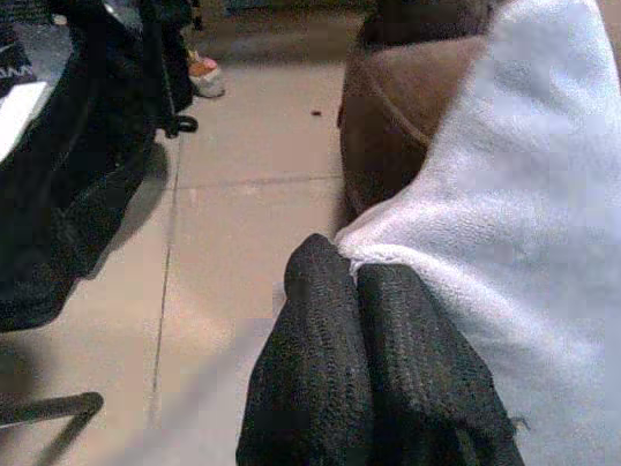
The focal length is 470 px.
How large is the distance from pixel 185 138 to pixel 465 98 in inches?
36.41

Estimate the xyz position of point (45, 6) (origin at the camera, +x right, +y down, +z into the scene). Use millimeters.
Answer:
(-429, -368, 757)

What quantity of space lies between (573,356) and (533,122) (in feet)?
0.174

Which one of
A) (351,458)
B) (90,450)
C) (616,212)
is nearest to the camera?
(351,458)

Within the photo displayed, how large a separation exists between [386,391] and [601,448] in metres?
0.085

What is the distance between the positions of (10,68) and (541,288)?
943mm

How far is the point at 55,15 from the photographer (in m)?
0.787

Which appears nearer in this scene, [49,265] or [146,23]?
[49,265]

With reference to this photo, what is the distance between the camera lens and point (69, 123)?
65.6 centimetres

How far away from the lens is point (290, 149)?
937 millimetres

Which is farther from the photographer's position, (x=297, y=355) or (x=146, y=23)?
(x=146, y=23)

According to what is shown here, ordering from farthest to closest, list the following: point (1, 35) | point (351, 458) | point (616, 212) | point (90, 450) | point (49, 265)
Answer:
point (1, 35)
point (49, 265)
point (90, 450)
point (616, 212)
point (351, 458)

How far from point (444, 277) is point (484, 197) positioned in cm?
1.9

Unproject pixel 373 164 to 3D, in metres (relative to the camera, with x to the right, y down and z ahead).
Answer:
(0.056, -0.061, 0.418)

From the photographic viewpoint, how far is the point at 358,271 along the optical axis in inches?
3.23

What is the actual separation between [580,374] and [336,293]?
7.0cm

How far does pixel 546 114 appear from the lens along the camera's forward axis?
0.092 m

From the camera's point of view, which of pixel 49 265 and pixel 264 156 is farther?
pixel 264 156

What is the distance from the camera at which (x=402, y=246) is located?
89mm

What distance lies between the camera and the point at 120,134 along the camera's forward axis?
775 millimetres

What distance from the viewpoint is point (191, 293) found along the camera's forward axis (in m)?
0.701

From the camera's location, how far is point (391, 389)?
6.1 cm

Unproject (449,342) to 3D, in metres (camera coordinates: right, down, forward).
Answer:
(0.020, 0.016, 0.067)
